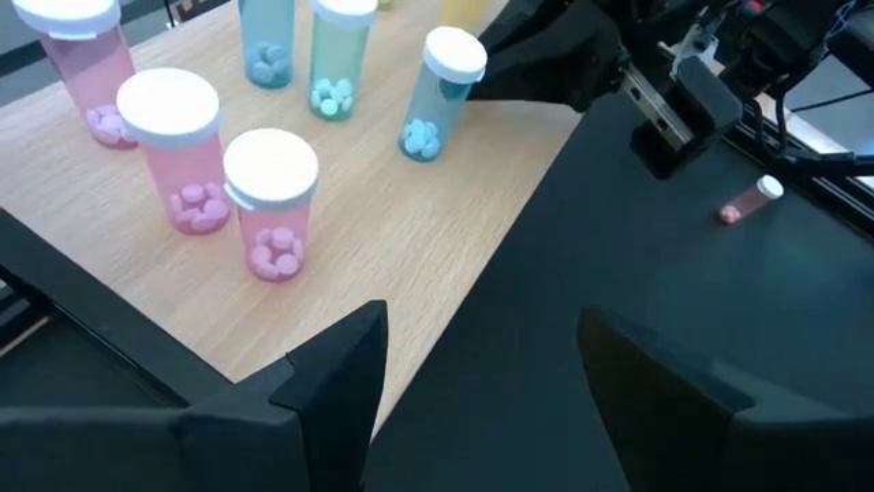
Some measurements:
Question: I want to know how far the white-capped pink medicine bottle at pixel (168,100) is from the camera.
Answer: Approximately 13.1 cm.

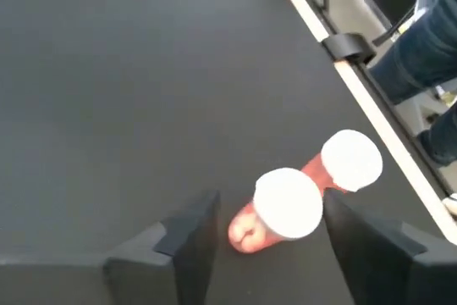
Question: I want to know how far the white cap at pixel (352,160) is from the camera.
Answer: Approximately 11.9 cm.

